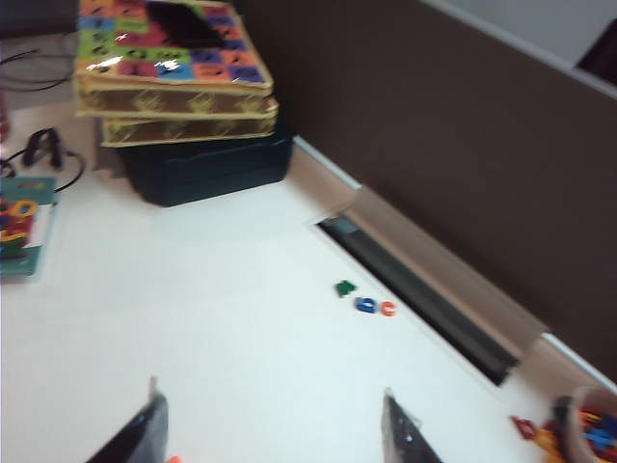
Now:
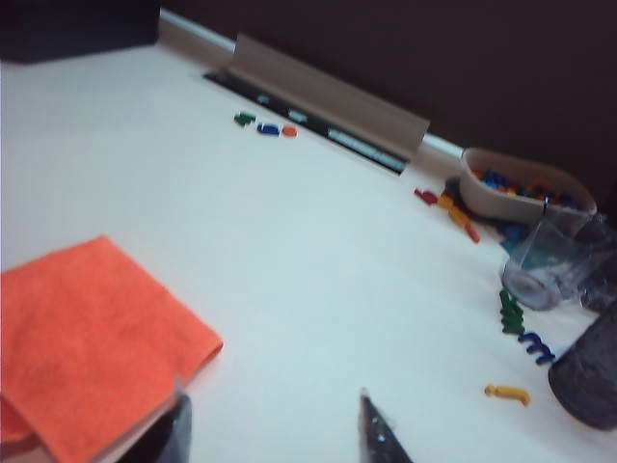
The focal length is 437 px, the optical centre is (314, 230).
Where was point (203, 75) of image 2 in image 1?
[318, 224]
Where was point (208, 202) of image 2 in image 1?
[286, 407]
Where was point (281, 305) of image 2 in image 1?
out of view
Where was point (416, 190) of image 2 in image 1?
[515, 417]
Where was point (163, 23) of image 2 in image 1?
[297, 150]
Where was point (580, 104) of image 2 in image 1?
out of view
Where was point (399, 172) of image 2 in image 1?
[498, 382]
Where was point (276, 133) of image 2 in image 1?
[373, 310]
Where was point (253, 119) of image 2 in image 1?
[354, 288]
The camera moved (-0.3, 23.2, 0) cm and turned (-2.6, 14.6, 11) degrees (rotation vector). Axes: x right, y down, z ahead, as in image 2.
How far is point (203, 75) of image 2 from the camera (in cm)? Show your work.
Match in image 1: (318, 224)
Lens distortion: small
Without the rotation = (318, 224) rotated by (2.6, -14.6, -11) degrees = (202, 214)
Shift in y = 214 − 75 = 139 px
Pixels from centre = 214 − 230 = -16 px
Depth = (focal length × move down − pixels from centre × move ahead) ÷ shift = (437 × 23.2 − (-16) × 0) ÷ 139 = (10138.4 − 0) ÷ 139 = 10138.4 ÷ 139 = 72.9 cm
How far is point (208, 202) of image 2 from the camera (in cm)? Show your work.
Match in image 1: (286, 407)
Lens distortion: small
Without the rotation = (286, 407) rotated by (2.6, -14.6, -11) degrees = (206, 404)
Shift in y = 404 − 202 = 202 px
Pixels from centre = 404 − 230 = 174 px
Depth = (focal length × move down − pixels from centre × move ahead) ÷ shift = (437 × 23.2 − 174 × 0) ÷ 202 = (10138.4 − 0) ÷ 202 = 10138.4 ÷ 202 = 50.2 cm
